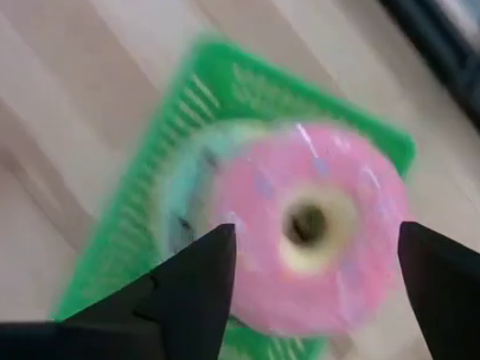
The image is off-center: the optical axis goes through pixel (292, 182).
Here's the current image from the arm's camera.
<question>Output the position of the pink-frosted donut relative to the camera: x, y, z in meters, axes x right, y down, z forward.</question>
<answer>0.008, 0.017, 0.145</answer>
